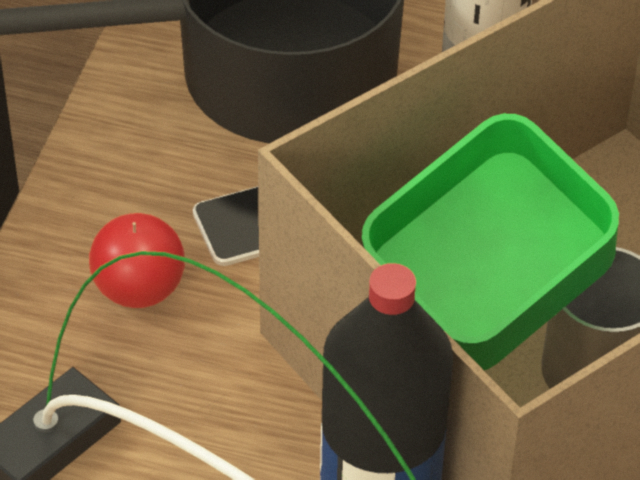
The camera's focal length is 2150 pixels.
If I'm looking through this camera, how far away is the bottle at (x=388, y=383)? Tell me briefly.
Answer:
Estimated at 1.42m.
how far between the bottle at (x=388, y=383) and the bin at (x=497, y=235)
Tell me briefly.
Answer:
~0.29m
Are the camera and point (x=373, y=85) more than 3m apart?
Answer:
No
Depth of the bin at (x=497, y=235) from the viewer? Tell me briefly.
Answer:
About 1.67m from the camera.
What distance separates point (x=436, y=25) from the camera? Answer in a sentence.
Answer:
The depth is 1.99m.
